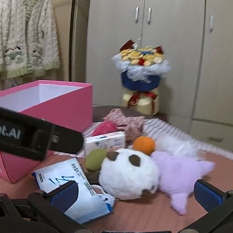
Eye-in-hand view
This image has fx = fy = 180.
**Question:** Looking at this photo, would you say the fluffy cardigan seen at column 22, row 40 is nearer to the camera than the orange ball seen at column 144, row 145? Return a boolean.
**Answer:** False

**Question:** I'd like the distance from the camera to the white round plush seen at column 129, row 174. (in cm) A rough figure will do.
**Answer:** 21cm

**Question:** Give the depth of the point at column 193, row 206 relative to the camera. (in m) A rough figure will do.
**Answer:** 0.22m

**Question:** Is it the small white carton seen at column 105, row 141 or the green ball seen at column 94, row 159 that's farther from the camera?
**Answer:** The small white carton

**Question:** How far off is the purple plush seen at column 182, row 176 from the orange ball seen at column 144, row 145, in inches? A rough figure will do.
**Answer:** 4in

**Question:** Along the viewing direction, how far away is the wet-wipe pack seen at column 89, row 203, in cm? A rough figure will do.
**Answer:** 20cm

